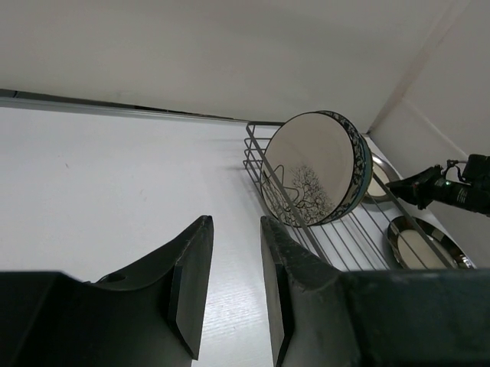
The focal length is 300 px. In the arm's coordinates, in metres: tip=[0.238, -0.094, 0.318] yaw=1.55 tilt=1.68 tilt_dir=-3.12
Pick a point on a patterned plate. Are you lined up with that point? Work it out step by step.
Patterned plate: pixel (317, 154)
Spot straight below the gripper: below the picture
Offset right in the picture ≈ 0.190 m
Offset up in the picture ≈ 0.321 m
Picture right, in the arm's axes = (cos(yaw), sin(yaw)) = (cos(1.55), sin(1.55)) = (0.021, 1.000)
Picture up, in the arm's axes = (-sin(yaw), cos(yaw)) = (-1.000, 0.021)
Move = offset right × picture right + offset up × picture up = 0.190 × (0.021, 1.000) + 0.321 × (-1.000, 0.021) = (-0.317, 0.197) m
Goal = tip + move = (0.238, -0.094) + (-0.317, 0.197) = (-0.079, 0.103) m
Length of the move = √((-0.317)² + 0.197²) = 0.373 m
Lined up (within 0.02 m)? 0.373 ≥ 0.02, so no
